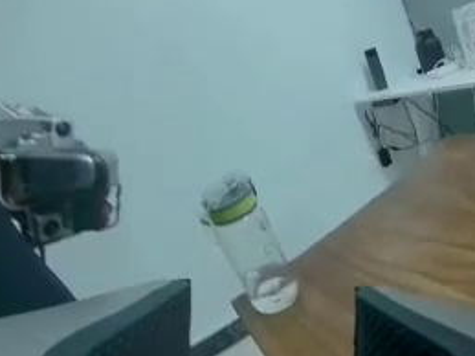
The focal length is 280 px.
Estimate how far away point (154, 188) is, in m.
0.993
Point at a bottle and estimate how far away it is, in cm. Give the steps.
Pixel: (246, 243)
Edges: (224, 255), (274, 233)
Size in pixels = sqrt((274 - 224)^2 + (255 - 233)^2) = 55 px
Actual size ≈ 6.4 cm
Distance from the camera = focal length * actual size / size in pixels = 280 * 6.4 / 55 = 32.6 cm
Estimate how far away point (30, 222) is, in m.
0.212
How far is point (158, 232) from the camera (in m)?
1.001
